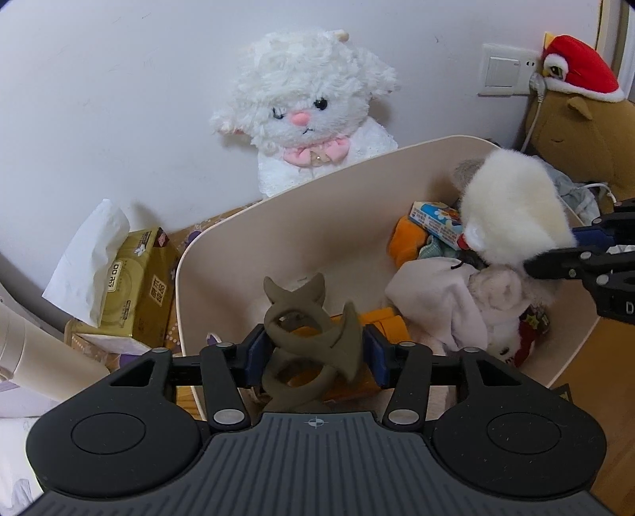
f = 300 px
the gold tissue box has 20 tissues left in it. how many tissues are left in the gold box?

20 tissues

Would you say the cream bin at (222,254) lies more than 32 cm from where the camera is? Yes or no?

no

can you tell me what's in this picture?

a black robot gripper is over a cream bin holding soft toys and other bits, with a fluffy white plush behind it and a gold tissue box to the left.

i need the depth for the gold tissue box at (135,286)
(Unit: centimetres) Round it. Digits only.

26

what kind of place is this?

indoors, against a plain white wall

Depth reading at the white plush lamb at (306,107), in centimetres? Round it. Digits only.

20

